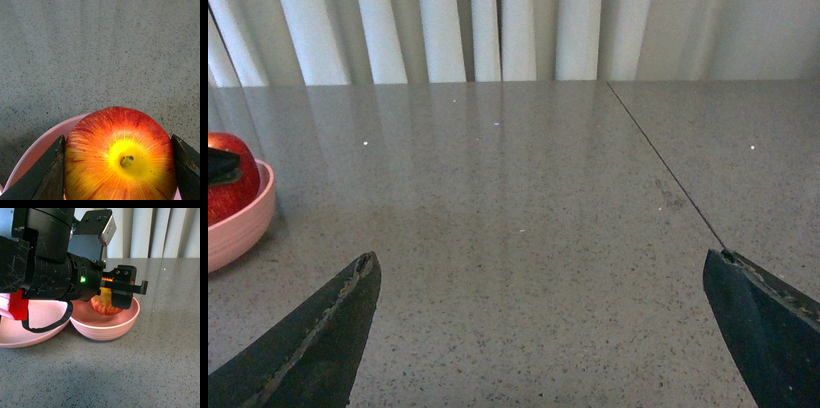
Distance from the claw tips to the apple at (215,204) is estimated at 12.3 inches.
